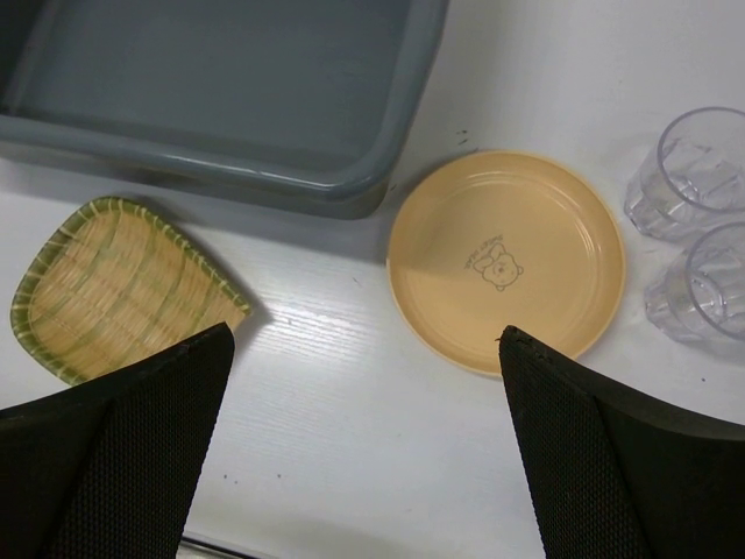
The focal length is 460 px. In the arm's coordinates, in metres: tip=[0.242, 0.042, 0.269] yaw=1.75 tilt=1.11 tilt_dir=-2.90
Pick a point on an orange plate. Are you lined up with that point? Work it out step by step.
Orange plate: pixel (505, 239)
Going straight down, the gripper lands at: (416, 367)
Offset right in the picture ~ 0.083 m
Offset up in the picture ~ 0.113 m
Picture right, in the arm's axes = (cos(yaw), sin(yaw)) = (cos(1.75), sin(1.75)) = (-0.178, 0.984)
Picture up, in the arm's axes = (-sin(yaw), cos(yaw)) = (-0.984, -0.178)
Move = offset right * picture right + offset up * picture up = 0.083 * (-0.178, 0.984) + 0.113 * (-0.984, -0.178) = (-0.126, 0.062) m
Goal = tip + move = (0.242, 0.042) + (-0.126, 0.062) = (0.116, 0.104) m
Length of the move = sqrt((-0.126)**2 + 0.062**2) = 0.140 m
Lined up (within 0.02 m)? 0.140 >= 0.02, so no
